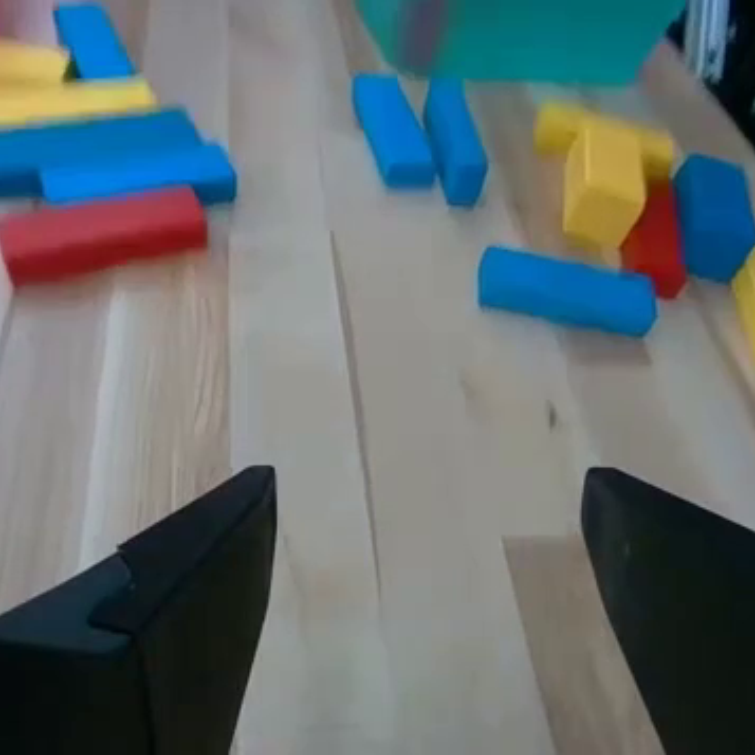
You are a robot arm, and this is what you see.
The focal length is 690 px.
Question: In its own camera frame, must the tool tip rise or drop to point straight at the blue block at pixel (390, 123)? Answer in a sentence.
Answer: To line up on the blue block at pixel (390, 123), the camera view shows the gripper should go up.

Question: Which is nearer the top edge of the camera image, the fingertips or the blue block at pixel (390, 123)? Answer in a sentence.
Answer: The blue block at pixel (390, 123) is nearer the top of the camera image than the fingertips.

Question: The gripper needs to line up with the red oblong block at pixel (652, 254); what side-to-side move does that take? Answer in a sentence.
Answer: The left/right displacement of the red oblong block at pixel (652, 254) relative to the tool tip is 12 cm to the right.

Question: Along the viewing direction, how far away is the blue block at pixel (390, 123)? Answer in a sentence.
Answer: Relative to the camera, the blue block at pixel (390, 123) sits at a depth of 34 cm.

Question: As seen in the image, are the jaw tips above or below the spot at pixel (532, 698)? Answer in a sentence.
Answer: In the image, the jaw tips are above the spot at pixel (532, 698).

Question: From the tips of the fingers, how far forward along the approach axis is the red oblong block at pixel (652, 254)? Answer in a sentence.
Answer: The approach-axis offset between the TCP and the red oblong block at pixel (652, 254) is 22 cm.

